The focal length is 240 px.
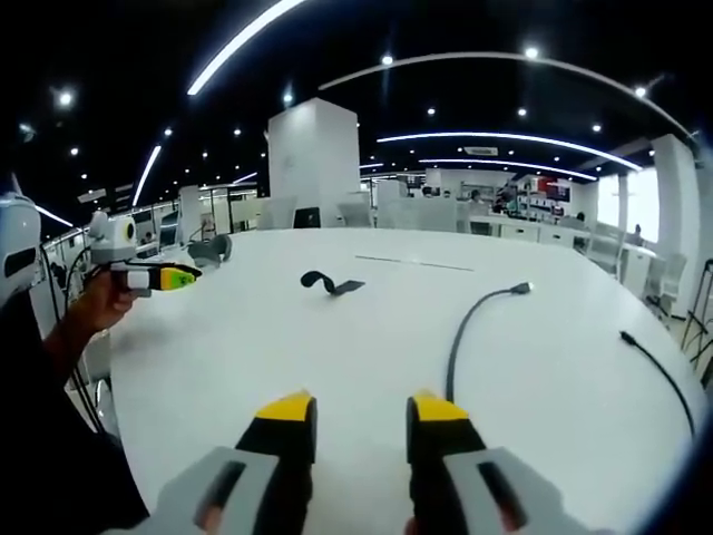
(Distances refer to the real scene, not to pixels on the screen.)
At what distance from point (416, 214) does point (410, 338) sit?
1.075 m

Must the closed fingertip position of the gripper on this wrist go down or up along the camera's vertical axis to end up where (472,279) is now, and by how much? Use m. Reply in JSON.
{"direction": "up", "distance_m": 0.061}

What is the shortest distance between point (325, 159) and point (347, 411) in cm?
318.2

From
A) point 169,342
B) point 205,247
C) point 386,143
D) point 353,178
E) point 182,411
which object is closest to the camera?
point 182,411

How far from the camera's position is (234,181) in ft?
17.012

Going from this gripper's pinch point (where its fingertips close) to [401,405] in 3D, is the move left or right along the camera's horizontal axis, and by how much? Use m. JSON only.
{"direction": "right", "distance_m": 0.020}

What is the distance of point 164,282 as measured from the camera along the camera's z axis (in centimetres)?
22.1

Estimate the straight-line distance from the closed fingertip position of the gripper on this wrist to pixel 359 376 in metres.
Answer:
0.064

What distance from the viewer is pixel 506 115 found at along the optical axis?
2845 mm

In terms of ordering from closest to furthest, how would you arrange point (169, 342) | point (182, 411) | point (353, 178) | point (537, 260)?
1. point (182, 411)
2. point (169, 342)
3. point (537, 260)
4. point (353, 178)

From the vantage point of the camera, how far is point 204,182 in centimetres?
506.8

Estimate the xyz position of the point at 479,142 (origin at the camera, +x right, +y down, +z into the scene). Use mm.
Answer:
(3011, -3506, 4515)

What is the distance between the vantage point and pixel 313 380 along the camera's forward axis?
0.597ft

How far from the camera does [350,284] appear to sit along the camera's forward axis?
0.403 meters

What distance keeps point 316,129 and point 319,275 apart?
2995mm

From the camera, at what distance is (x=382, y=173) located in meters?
5.520

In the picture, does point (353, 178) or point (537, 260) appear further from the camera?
point (353, 178)

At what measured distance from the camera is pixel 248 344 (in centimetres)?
23.3

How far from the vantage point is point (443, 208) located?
3.678ft

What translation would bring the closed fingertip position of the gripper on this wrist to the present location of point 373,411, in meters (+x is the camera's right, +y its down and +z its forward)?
(-0.001, 0.037, 0.020)

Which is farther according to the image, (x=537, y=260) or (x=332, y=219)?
(x=332, y=219)

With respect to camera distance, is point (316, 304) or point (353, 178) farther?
point (353, 178)

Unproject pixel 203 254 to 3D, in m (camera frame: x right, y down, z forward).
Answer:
(-0.446, -0.079, 0.559)

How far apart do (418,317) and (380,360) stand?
96 mm

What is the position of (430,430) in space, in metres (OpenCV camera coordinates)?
(0.027, 0.057, 0.073)

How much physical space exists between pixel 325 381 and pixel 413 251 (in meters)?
0.516

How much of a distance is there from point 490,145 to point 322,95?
449.0 centimetres
